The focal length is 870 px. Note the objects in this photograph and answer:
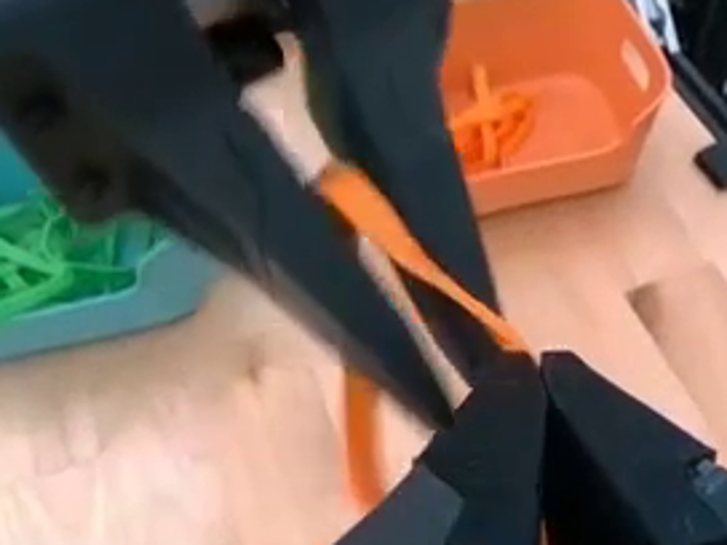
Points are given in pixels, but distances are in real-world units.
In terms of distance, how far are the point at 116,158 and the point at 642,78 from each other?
331 mm

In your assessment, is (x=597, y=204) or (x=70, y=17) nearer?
(x=70, y=17)

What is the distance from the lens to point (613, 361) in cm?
36.5

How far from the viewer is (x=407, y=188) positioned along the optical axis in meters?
0.124

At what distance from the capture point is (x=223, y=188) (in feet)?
0.401

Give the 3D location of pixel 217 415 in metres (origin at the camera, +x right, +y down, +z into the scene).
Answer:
(-0.060, 0.060, 0.374)

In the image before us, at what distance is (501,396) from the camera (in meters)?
0.091

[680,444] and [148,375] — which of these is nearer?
[680,444]

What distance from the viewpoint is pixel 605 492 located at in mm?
75

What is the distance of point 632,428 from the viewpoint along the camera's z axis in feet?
0.264

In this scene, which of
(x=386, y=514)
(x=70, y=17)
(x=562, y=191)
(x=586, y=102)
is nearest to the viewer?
(x=386, y=514)

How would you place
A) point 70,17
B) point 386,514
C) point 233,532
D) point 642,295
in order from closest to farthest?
point 386,514
point 70,17
point 233,532
point 642,295

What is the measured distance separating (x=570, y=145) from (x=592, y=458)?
381 millimetres

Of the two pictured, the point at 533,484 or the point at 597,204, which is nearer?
the point at 533,484

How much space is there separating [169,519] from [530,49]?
0.292 meters

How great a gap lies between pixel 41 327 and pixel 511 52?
267 millimetres

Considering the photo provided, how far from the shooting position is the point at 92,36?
4.61 inches

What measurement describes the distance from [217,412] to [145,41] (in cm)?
27.3

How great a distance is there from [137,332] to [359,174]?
0.297 m

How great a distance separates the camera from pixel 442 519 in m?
0.065

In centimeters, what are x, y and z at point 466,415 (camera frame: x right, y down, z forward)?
(1.0, 1.4, 8.6)

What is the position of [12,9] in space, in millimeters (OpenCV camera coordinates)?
(-44, -33, 114)

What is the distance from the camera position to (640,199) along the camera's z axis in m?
0.417
